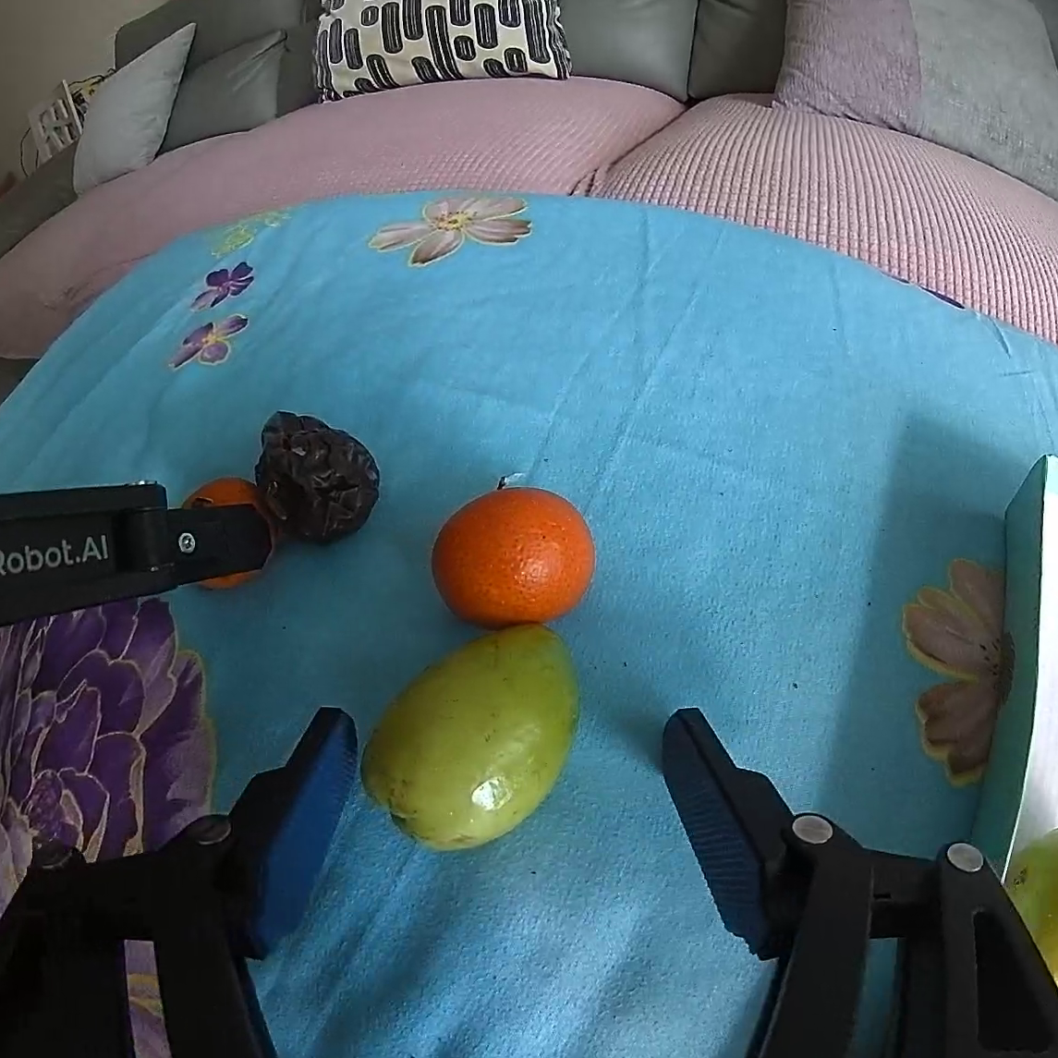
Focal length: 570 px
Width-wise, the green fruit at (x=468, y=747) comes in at 0.03 metres.
